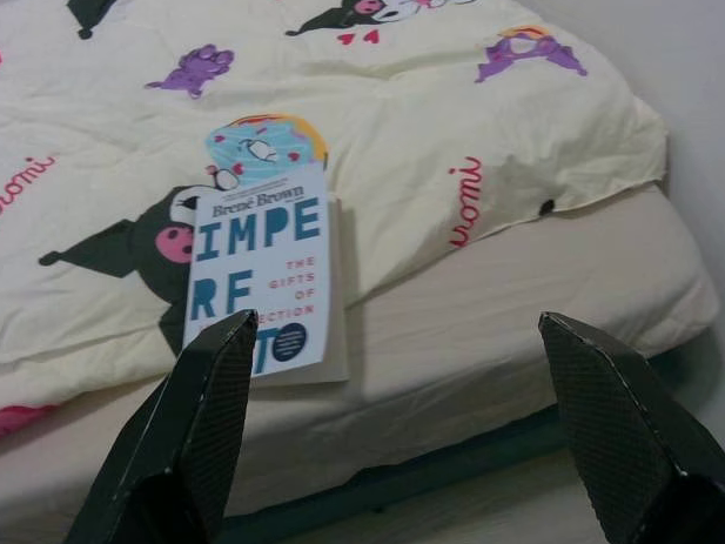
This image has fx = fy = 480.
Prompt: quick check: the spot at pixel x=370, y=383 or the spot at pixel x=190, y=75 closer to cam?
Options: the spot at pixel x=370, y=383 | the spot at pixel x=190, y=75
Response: the spot at pixel x=370, y=383

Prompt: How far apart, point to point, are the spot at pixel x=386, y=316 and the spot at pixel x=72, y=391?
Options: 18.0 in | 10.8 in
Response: 10.8 in

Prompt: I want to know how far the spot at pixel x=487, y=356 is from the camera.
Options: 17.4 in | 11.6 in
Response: 17.4 in

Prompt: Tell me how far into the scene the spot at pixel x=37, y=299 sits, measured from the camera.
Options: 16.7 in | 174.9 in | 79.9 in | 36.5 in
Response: 16.7 in

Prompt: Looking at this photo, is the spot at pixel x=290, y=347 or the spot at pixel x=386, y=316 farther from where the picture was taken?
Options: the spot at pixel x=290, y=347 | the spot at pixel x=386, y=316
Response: the spot at pixel x=386, y=316

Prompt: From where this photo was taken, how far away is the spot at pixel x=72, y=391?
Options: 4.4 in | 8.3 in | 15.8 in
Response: 15.8 in

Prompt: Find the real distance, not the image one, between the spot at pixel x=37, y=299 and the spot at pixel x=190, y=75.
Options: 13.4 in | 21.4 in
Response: 13.4 in

